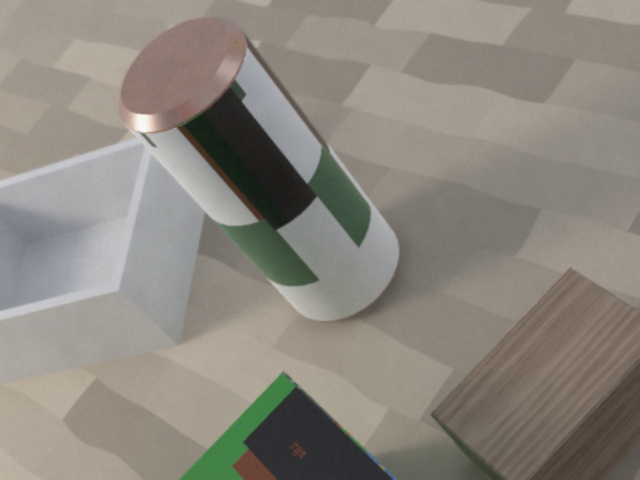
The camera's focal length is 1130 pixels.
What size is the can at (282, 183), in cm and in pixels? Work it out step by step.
Real size ≈ 13.8 cm
Opposite edges: (151, 41), (382, 292)
Size in pixels = √((382 - 151)² + (292 - 41)²) = 341 px
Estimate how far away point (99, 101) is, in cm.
66.4
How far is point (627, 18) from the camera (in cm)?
49.5
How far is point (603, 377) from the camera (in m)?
0.358
